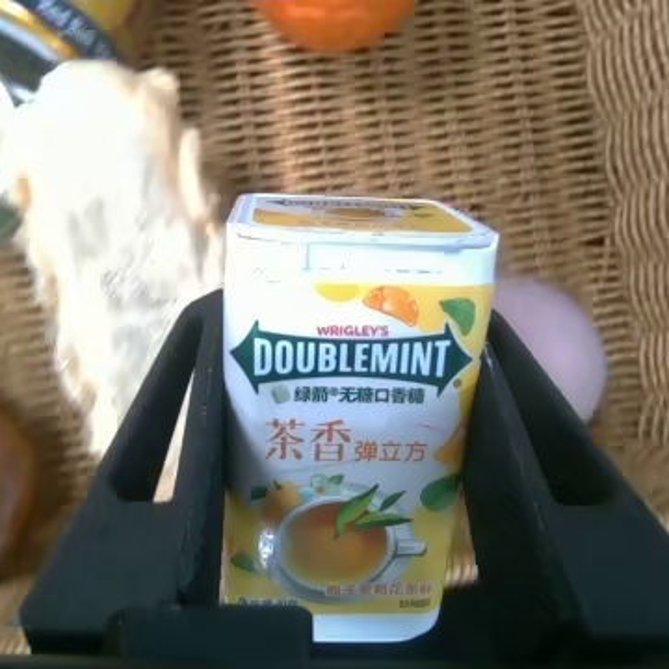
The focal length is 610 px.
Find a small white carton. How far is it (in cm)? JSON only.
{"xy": [348, 389], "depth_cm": 10.6}
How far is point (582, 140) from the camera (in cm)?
25.3
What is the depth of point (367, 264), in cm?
9.7
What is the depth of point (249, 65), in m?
0.237
